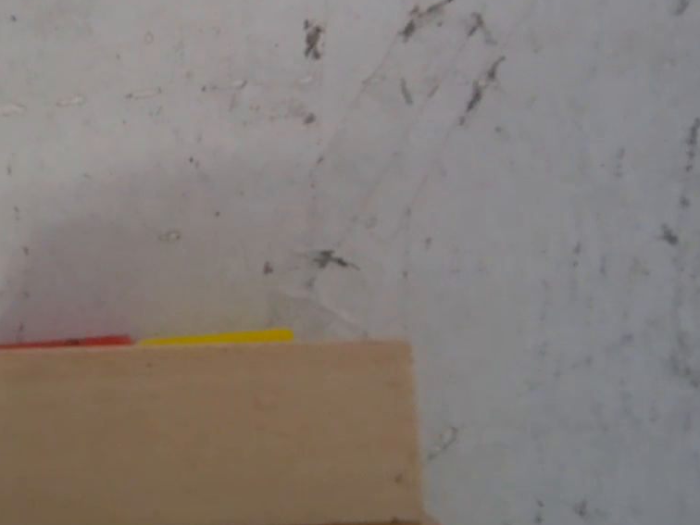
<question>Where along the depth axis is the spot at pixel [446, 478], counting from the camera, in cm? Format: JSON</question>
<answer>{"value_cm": 12.9}</answer>
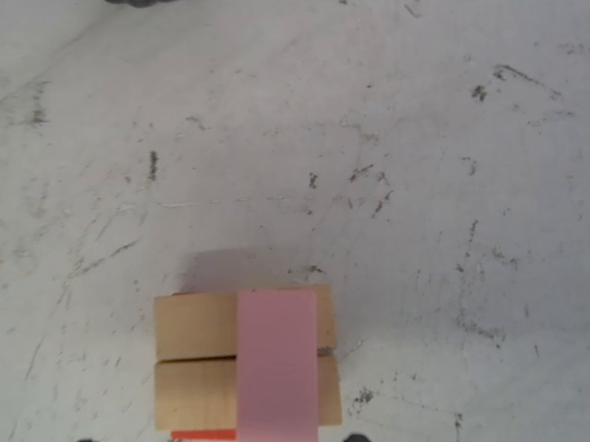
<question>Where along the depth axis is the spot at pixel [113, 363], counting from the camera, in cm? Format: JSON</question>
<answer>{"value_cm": 17.2}</answer>
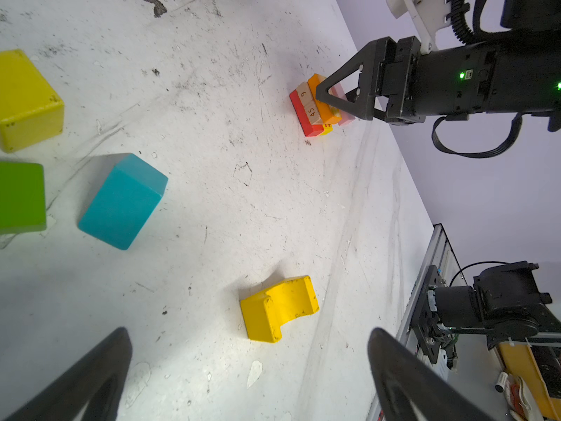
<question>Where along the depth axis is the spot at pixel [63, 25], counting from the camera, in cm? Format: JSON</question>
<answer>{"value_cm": 14.3}</answer>
